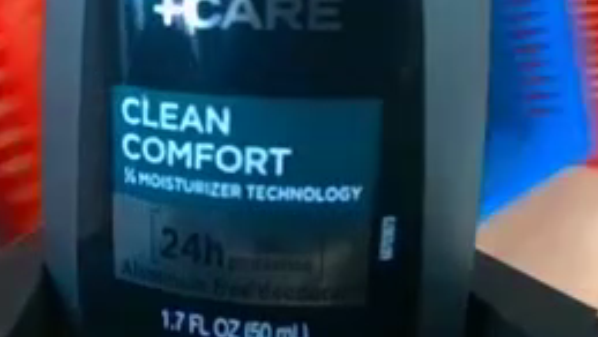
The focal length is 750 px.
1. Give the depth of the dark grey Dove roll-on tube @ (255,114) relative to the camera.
Estimated at 71 mm.
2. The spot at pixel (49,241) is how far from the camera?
Around 84 mm.
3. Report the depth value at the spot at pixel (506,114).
It's about 381 mm away.
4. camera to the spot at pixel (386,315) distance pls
About 79 mm.
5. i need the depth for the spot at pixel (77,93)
The camera is 76 mm from the spot at pixel (77,93).
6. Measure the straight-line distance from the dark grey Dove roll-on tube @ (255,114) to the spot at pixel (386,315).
About 25 mm, straight-line.
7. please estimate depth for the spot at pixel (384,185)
That's 75 mm.
